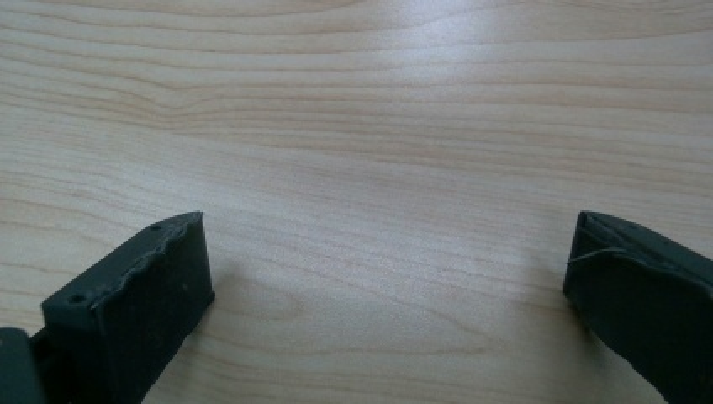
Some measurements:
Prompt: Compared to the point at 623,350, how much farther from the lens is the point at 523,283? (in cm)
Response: Approx. 3 centimeters.

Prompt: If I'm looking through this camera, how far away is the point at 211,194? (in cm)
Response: Approx. 11 centimeters.

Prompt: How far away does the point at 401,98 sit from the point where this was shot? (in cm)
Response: Approx. 13 centimeters.

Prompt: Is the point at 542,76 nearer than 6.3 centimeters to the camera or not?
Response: No.

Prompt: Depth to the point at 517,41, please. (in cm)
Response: Approx. 14 centimeters.

